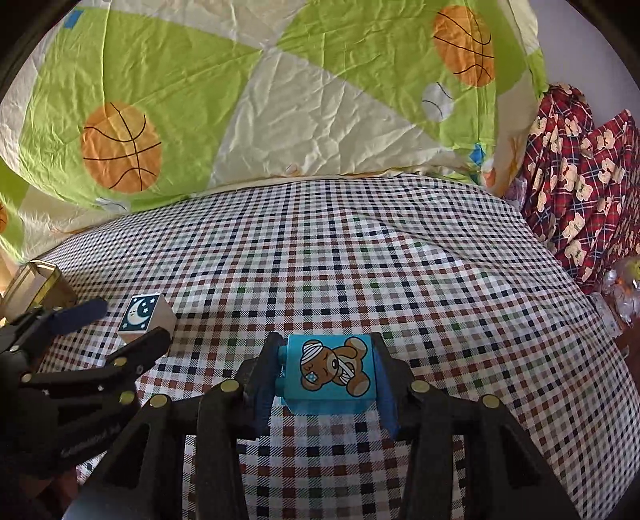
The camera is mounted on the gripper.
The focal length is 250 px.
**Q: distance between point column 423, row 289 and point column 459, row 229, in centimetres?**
My estimate is 12.4 centimetres.

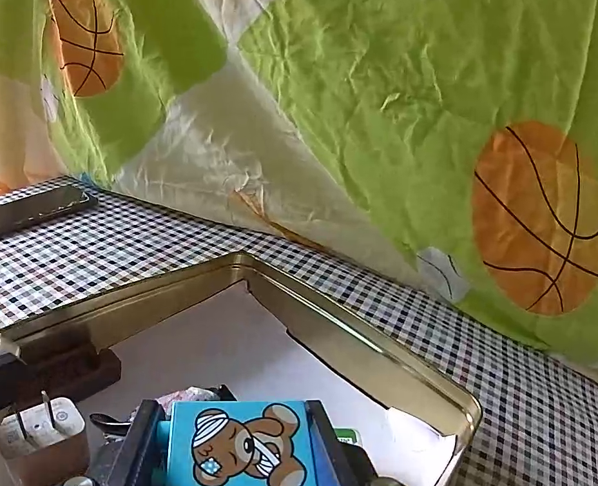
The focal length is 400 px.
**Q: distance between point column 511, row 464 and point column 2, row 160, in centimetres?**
My estimate is 71.1 centimetres.

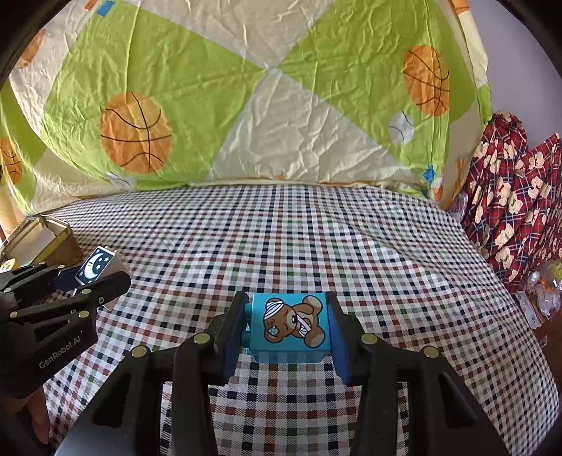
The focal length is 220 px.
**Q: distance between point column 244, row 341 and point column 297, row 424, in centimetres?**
My estimate is 7.6 centimetres.

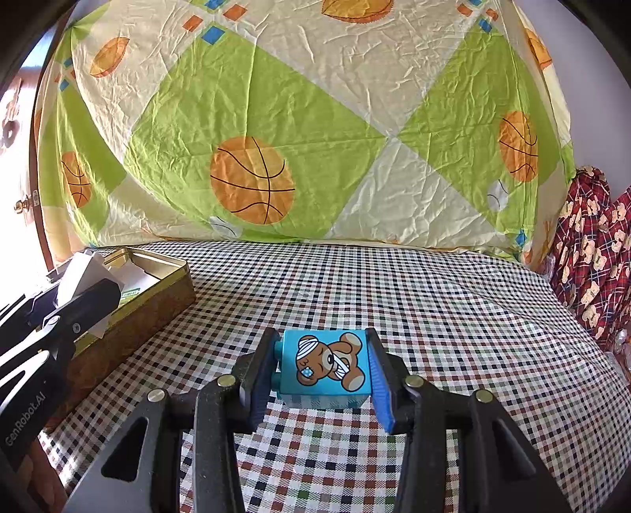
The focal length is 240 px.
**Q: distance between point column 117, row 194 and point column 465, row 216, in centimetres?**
My estimate is 75.5 centimetres.

